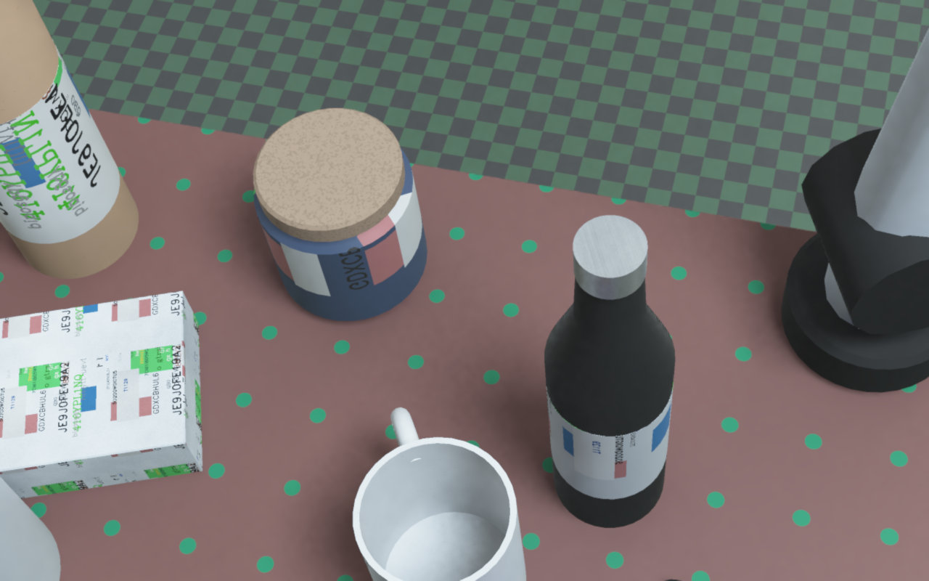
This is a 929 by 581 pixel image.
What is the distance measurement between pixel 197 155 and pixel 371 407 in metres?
0.221

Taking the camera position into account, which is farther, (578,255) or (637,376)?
(637,376)

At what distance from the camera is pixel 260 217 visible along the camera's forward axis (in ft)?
2.508

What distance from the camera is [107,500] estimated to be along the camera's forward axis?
30.39 inches

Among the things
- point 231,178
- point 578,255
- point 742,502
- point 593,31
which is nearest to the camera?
point 578,255

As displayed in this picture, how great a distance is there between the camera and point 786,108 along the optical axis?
64.33 inches

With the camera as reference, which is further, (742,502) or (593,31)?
(593,31)

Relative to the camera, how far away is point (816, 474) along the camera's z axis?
29.26 inches

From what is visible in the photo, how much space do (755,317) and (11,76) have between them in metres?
0.428

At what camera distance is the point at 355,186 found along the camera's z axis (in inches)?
29.38

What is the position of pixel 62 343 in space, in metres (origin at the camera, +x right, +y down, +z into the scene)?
(-0.228, 0.030, 0.782)

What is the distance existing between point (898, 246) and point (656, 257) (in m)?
0.182

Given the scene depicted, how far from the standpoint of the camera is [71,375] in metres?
0.770

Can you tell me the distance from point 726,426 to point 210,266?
324 mm

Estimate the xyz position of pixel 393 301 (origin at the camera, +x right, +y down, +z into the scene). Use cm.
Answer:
(-4.2, 0.7, 80.8)

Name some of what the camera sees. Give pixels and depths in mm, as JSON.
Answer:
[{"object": "mug", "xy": [438, 513], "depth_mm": 745}, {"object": "bottle", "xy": [609, 381], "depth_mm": 607}]

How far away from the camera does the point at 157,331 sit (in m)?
0.780

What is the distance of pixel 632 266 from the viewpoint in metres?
0.550
